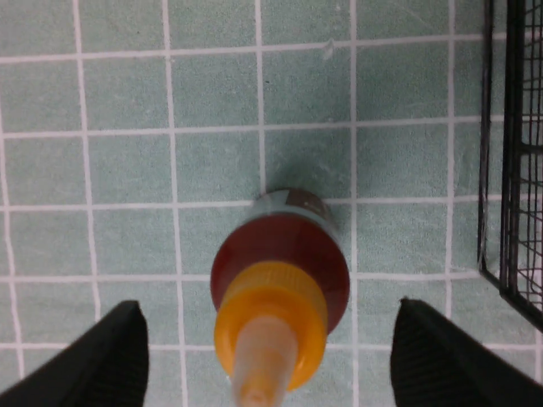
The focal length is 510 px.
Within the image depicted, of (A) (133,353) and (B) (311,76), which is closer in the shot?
(A) (133,353)

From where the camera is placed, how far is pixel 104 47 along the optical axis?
273 millimetres

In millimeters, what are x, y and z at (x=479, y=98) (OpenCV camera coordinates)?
(105, -53, 262)

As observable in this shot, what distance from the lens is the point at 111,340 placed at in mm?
94

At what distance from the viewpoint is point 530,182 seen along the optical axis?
26.0 centimetres

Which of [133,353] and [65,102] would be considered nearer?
[133,353]

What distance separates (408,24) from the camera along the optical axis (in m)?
0.26

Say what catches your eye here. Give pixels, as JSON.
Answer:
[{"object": "bottle", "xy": [282, 266]}]

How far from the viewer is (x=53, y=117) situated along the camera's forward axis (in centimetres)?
27.8

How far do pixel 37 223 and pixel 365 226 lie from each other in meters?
0.18

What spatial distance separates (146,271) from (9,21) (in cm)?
15.5

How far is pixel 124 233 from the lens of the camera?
280mm

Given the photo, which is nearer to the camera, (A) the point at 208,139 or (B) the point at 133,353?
(B) the point at 133,353

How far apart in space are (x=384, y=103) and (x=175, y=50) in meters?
0.11

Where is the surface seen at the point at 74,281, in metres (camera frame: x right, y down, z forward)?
(-0.110, 0.044, 0.285)

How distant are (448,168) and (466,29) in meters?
0.07

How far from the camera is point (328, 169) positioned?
0.884ft

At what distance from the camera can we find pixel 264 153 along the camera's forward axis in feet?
0.89
